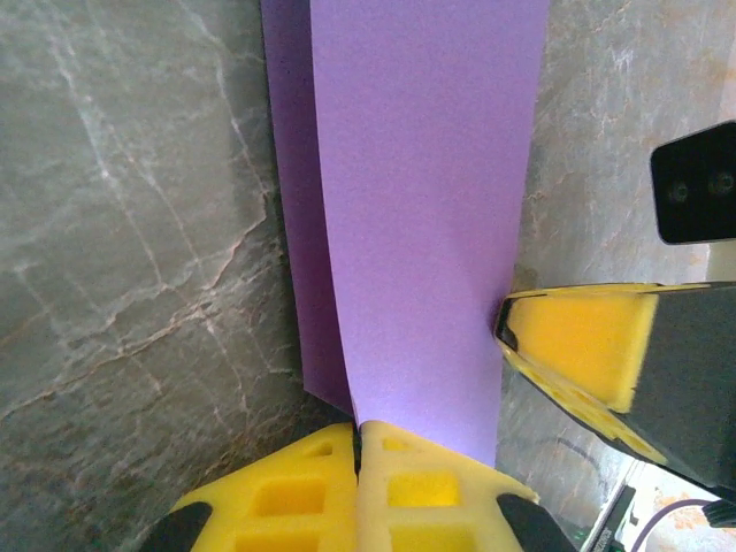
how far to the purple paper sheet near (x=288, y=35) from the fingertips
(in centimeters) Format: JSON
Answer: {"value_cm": 7.9}
